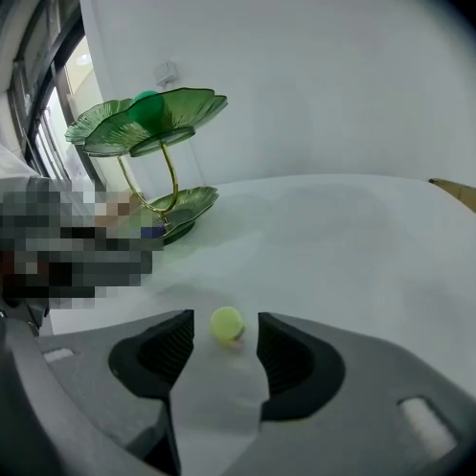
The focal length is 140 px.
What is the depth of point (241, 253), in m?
0.188
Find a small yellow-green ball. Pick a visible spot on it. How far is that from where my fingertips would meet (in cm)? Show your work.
Where the fingertips would meet: at (211, 309), depth: about 10.7 cm
Small yellow-green ball: at (226, 326), depth: about 8.9 cm
Forward = object depth - fingertip depth = 8.9 - 10.7 = -1.8 cm
Right of the fingertips: about 1.1 cm
Down from the fingertips: about 0.4 cm
Total distance = sqrt(forward^2 + right^2 + down^2) = sqrt((-1.8)^2 + 1.1^2 + 0.4^2) = 2.1 cm
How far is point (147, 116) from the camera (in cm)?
9.9
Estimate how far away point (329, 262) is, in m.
0.133
